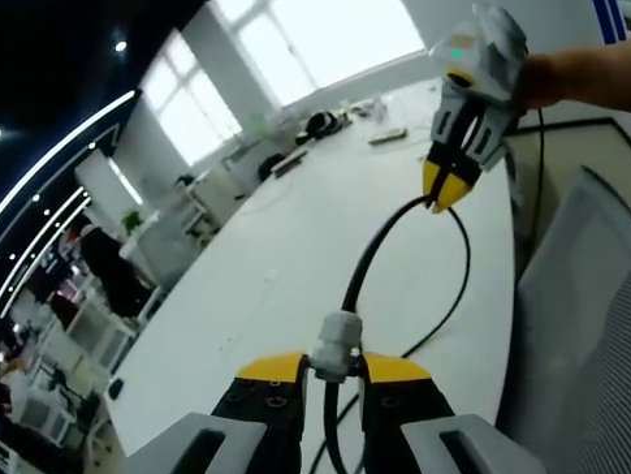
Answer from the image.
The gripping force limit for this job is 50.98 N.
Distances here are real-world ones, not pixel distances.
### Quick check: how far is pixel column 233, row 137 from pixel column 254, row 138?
Between pixel column 233, row 137 and pixel column 254, row 138, the distance is 0.335 metres.

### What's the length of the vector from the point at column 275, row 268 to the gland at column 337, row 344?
The estimated distance from the gland at column 337, row 344 to the point at column 275, row 268 is 0.659 metres.

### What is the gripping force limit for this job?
50.98 N

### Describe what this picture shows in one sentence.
Two grippers with yellow-and-black jaws hold a black cable, one of them gripping a pale fitting on it, over a long white table in a bright office.

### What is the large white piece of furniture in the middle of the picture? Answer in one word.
Table

